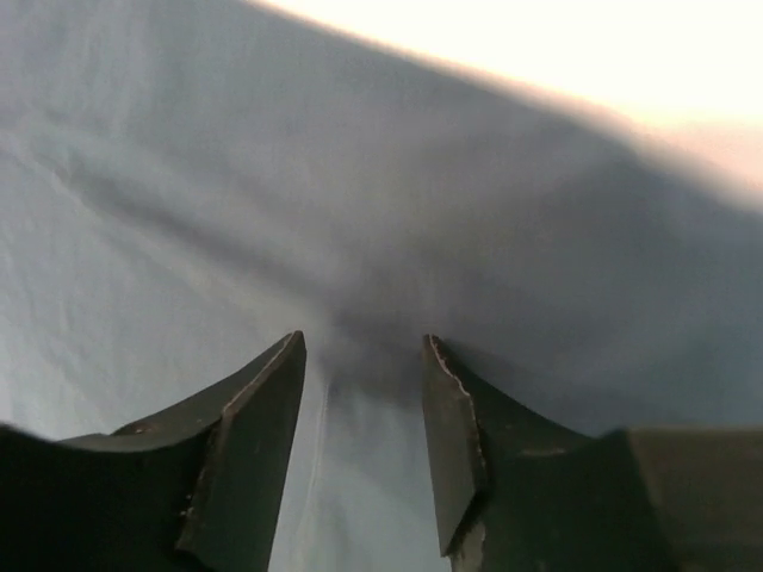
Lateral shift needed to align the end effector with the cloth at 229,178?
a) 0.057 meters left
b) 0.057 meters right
a)
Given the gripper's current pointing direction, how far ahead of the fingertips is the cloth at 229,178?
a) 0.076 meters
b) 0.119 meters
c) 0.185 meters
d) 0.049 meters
a)
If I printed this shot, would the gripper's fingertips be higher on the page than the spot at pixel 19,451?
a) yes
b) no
a)
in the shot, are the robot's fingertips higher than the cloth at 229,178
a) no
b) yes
a)
